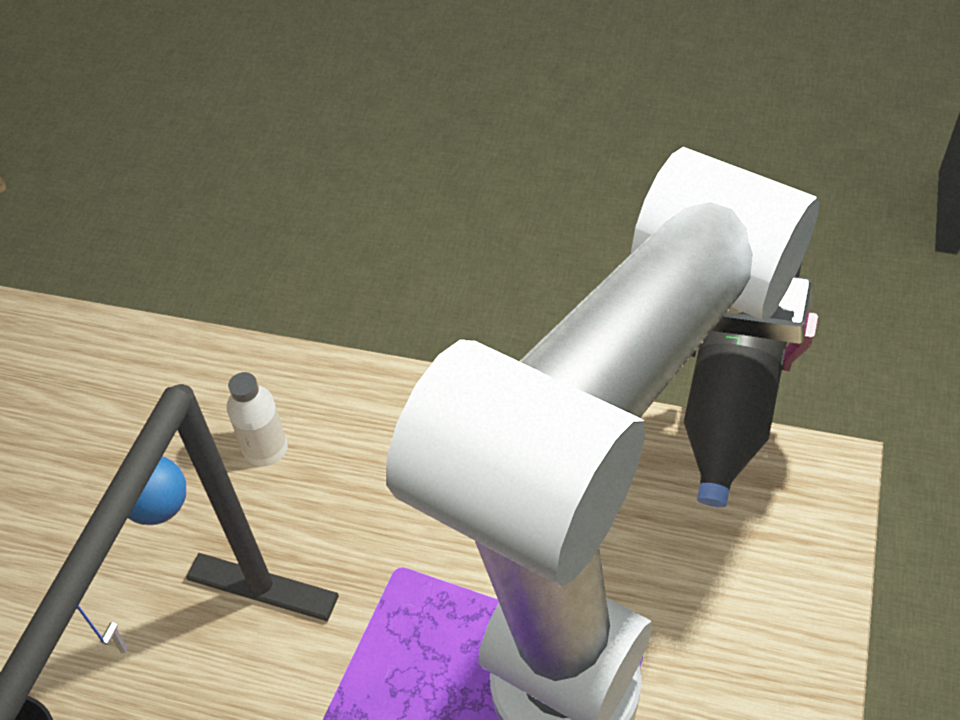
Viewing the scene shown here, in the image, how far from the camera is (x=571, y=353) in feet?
2.513

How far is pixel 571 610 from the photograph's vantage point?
88.2 centimetres

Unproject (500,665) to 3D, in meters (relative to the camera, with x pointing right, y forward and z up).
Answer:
(0.018, 1.070, -0.270)

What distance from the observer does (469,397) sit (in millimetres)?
702

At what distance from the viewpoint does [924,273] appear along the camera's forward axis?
2363 millimetres

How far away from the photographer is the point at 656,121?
8.716 feet

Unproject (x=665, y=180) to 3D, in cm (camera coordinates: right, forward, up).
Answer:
(15.0, 98.3, 14.6)

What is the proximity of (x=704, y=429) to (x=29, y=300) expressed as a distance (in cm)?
85.5

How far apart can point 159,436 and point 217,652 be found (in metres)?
0.362

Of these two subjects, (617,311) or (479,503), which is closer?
(479,503)

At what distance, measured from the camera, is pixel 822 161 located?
8.393ft

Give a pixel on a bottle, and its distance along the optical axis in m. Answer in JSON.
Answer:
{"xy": [255, 421], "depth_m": 1.282}

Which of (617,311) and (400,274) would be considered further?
(400,274)

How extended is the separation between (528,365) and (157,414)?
1.141ft

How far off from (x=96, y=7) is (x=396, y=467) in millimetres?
2630

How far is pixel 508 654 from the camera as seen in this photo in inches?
41.72

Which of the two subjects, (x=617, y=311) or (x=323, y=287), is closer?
(x=617, y=311)

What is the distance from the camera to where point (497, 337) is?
7.621 feet
